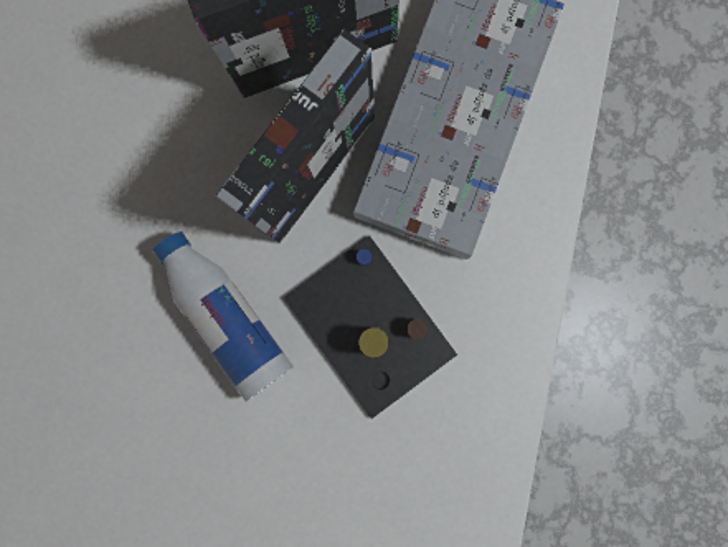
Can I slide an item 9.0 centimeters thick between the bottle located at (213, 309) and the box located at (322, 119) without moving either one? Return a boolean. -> false
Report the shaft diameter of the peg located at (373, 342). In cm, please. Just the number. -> 2.4
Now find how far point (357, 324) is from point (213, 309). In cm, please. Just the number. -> 12.5
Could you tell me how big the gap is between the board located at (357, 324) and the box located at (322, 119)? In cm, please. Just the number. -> 4.2
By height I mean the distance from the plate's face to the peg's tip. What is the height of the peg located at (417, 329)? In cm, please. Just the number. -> 2.5
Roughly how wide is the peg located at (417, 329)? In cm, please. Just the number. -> 1.7
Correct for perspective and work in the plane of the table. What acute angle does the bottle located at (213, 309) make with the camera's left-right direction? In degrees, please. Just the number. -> 54
